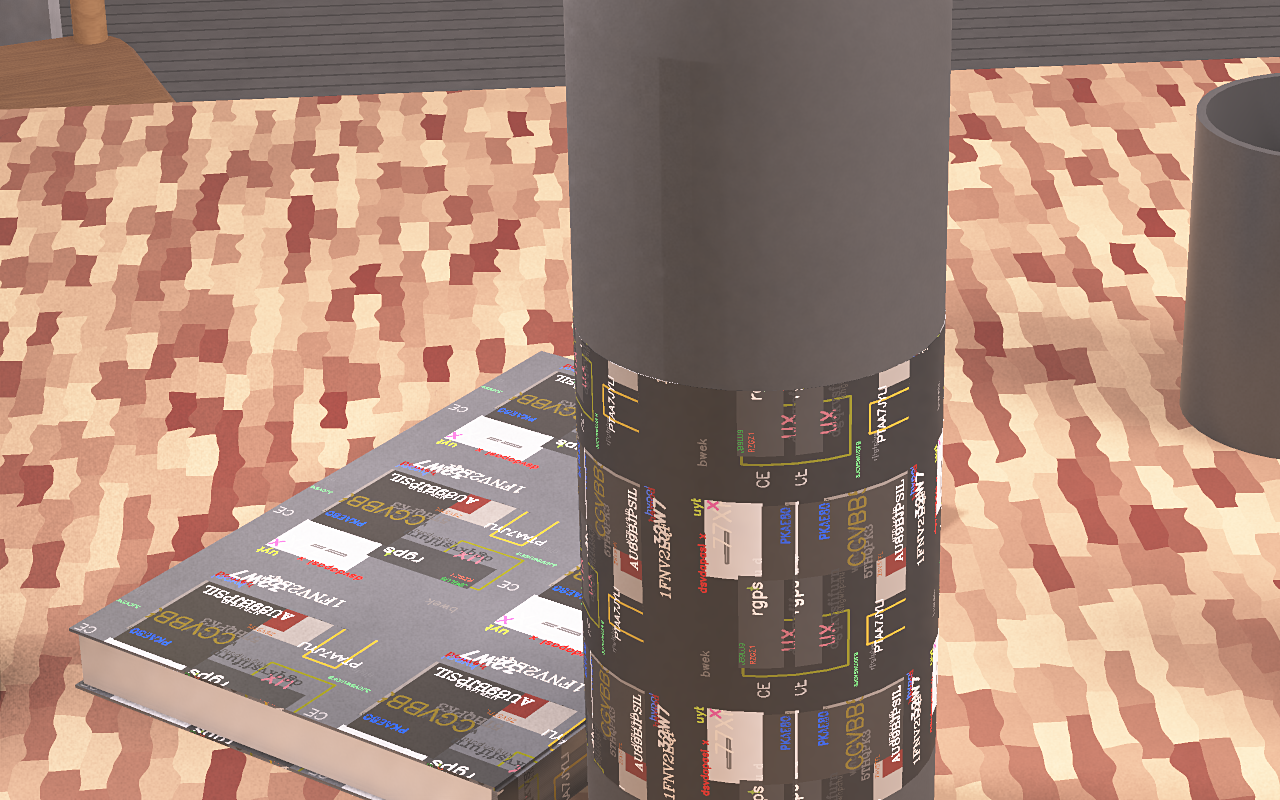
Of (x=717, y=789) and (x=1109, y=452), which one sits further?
(x=1109, y=452)

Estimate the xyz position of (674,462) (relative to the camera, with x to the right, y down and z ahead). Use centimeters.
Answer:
(0.8, 1.4, 73.8)

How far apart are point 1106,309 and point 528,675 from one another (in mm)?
342

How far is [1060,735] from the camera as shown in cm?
88.4

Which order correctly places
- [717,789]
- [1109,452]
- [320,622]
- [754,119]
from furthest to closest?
[1109,452], [320,622], [717,789], [754,119]

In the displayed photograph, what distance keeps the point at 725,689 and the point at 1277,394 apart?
1.076ft

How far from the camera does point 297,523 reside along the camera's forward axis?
963 millimetres

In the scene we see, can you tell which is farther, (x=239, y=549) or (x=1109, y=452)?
(x=1109, y=452)

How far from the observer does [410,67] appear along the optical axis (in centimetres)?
396.8

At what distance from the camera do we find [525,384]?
1048 mm

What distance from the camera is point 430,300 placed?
1159 mm

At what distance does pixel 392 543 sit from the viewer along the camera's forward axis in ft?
3.119

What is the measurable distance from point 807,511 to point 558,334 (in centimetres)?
40.0

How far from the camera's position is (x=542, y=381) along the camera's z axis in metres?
1.050

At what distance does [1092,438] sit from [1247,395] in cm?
5.2

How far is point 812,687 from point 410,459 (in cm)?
27.1

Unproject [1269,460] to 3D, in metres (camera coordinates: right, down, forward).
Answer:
(0.201, 0.019, 1.031)

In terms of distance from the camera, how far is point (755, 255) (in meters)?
0.710

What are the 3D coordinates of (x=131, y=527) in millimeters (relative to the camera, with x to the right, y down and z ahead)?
(-158, 40, 1005)

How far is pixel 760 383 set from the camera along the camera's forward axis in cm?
72.3

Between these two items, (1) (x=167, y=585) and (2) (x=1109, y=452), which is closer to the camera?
(1) (x=167, y=585)

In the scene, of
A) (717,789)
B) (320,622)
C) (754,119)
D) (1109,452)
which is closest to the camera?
(754,119)

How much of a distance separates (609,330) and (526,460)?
0.265 m
